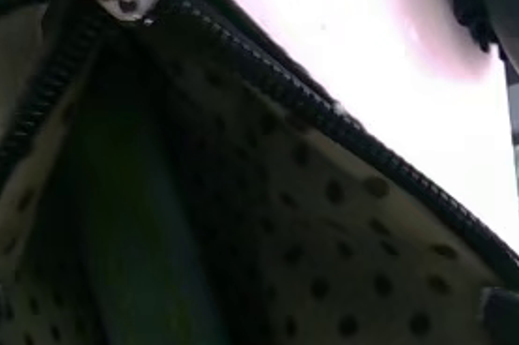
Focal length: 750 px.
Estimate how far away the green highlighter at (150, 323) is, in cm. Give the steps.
Physical size: about 2.1 cm
Edges: (108, 338), (214, 302)
Size in pixels = sqrt((214 - 108)^2 + (338 - 302)^2) = 112 px
Depth = focal length * physical size / size in pixels = 750 * 2.1 / 112 = 14.1 cm
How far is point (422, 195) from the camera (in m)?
0.104
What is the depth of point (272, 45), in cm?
10.8
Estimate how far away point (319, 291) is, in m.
0.129
